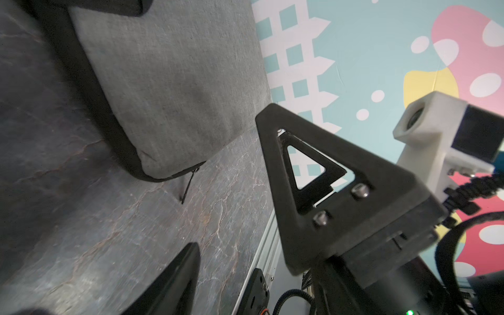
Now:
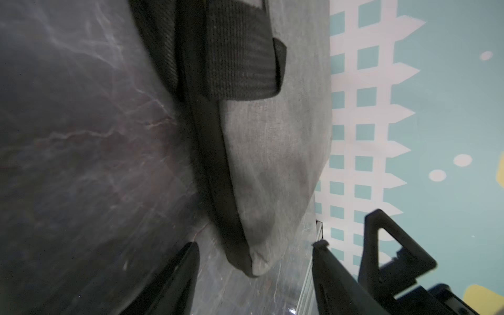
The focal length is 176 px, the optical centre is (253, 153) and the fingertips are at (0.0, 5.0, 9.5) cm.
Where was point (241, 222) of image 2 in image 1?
[119, 123]
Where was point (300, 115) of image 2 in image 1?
[195, 52]
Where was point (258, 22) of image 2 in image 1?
out of view
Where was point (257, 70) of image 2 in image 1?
out of view
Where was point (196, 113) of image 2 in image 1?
[46, 22]
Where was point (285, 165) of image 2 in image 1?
[180, 91]
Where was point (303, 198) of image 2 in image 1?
[215, 129]
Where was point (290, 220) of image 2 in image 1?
[194, 141]
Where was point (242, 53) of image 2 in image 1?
out of view
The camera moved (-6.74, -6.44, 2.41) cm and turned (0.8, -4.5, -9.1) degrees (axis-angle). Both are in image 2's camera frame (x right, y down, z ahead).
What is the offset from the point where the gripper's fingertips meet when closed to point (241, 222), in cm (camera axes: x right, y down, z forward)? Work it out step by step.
Match in image 1: (119, 123)
Lens distortion: small
With the camera's turn undone = (119, 123) rotated by (-0.8, 4.5, 9.1) degrees = (146, 108)
Shift in y = 108 - 222 = -114 px
Pixels from centre = 108 - 153 = -45 px
Depth = (focal length × move down - pixels from centre × move ahead) / shift = (176 × (-6.44) - (-45) × 2.41) / (-114) = (-1133.44 - (-108.45)) / (-114) = -1024.99 / (-114) = 9.0 cm
Right of the camera ≈ -0.6 cm
Down from the camera ≈ 3.3 cm
Offset = (right, down, depth) - fingertips = (-0.6, 3.3, 9.0) - (0.0, 5.0, 9.5) = (-0.6, -1.7, -0.5) cm
Between the fingers? no
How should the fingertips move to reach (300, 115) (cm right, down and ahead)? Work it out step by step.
Match in image 1: (195, 52)
Lens distortion: small
With the camera's turn undone = (195, 52) rotated by (-0.8, 4.5, 9.1) degrees = (226, 50)
Shift in x = 226 - 300 = -74 px
Pixels from centre = 226 - 253 = -27 px
Depth = (focal length × move right - pixels from centre × move ahead) / shift = (176 × (-6.74) - (-27) × 2.41) / (-74) = (-1186.24 - (-65.07)) / (-74) = -1121.17 / (-74) = 15.2 cm
Right of the camera ≈ 4.0 cm
Down from the camera ≈ -3.1 cm
Offset = (right, down, depth) - fingertips = (4.0, -3.1, 15.2) - (0.0, 5.0, 9.5) = (4.0, -8.1, 5.7) cm
Between the fingers? no
